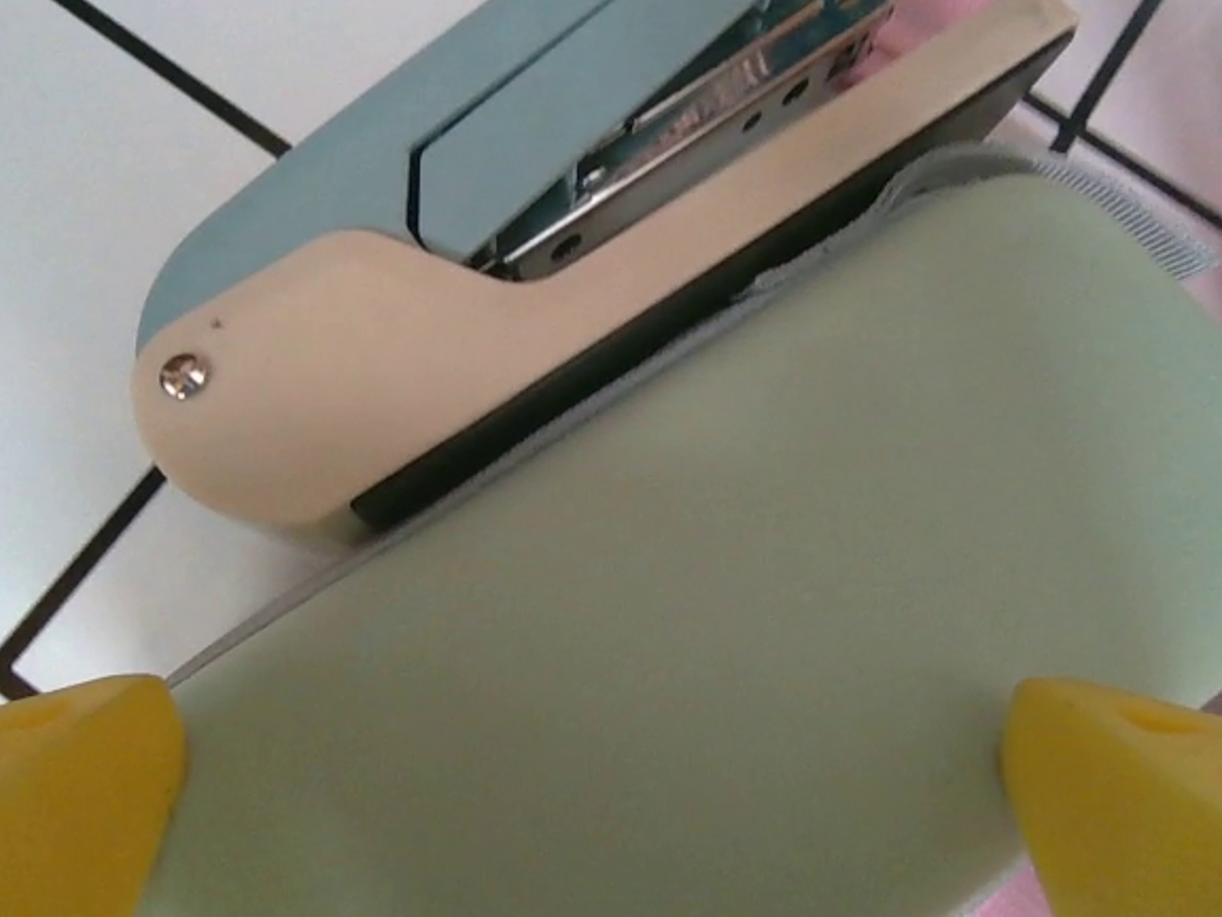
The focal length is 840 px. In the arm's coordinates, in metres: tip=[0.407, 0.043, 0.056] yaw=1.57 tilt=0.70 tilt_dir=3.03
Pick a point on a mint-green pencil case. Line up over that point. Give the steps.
Mint-green pencil case: pixel (752, 538)
Going straight down, the gripper lands at: (589, 718)
Gap right in the picture ≈ 0.019 m
Gap up in the picture ≈ 0.020 m
Picture right, in the arm's axes = (cos(yaw), sin(yaw)) = (cos(1.57), sin(1.57)) = (0.001, 1.000)
Picture up, in the arm's axes = (-sin(yaw), cos(yaw)) = (-1.000, 0.001)
Move = gap right * picture right + gap up * picture up = 0.019 * (0.001, 1.000) + 0.020 * (-1.000, 0.001) = (-0.020, 0.019) m
New position = tip + move = (0.407, 0.043) + (-0.020, 0.019) = (0.387, 0.062) m
Length of the move = sqrt((-0.020)^2 + 0.019^2) = 0.028 m
Lined up to begin with (within 0.02 m)? 0.028 >= 0.02, so no
